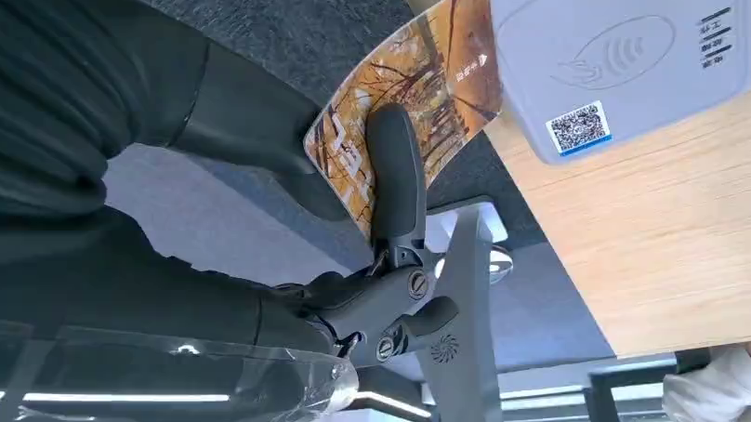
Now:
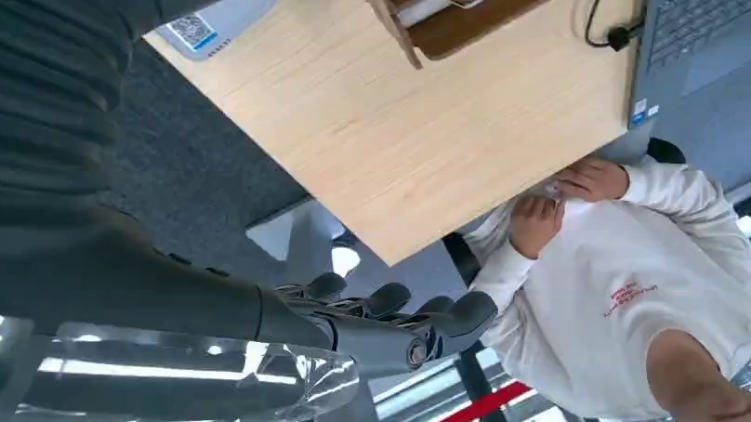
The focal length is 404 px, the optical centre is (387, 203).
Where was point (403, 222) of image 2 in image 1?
[667, 328]
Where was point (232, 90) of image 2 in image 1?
[555, 181]
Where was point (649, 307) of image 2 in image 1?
out of view
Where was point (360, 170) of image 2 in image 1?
[655, 276]
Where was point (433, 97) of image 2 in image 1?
out of view
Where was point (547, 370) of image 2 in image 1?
out of view
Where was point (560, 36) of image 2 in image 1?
out of view
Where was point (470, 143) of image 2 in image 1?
out of view
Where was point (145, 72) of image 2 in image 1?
[356, 53]
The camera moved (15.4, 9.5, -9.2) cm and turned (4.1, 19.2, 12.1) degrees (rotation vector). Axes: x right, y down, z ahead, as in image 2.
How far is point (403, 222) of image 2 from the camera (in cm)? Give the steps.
Match in image 1: (667, 328)
Lens distortion: small
Corrected for the turn = (667, 328) rotated by (-4.1, -19.2, -12.1) degrees = (522, 298)
Shift in x = 522 - 403 = 119 px
Pixels from centre = 522 - 387 = 135 px
Depth = (focal length * move right - pixels from centre * move ahead) / shift = (404 * 15.4 - 135 * (-9.2)) / 119 = (6221.6 - (-1242)) / 119 = 7463.6 / 119 = 62.7 cm
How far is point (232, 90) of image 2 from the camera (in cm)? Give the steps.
Match in image 1: (555, 181)
Lens distortion: small
Corrected for the turn = (555, 181) rotated by (-4.1, -19.2, -12.1) degrees = (407, 192)
Shift in x = 407 - 232 = 175 px
Pixels from centre = 407 - 387 = 20 px
Depth = (focal length * move right - pixels from centre * move ahead) / shift = (404 * 15.4 - 20 * (-9.2)) / 175 = (6221.6 - (-184)) / 175 = 6405.6 / 175 = 36.6 cm
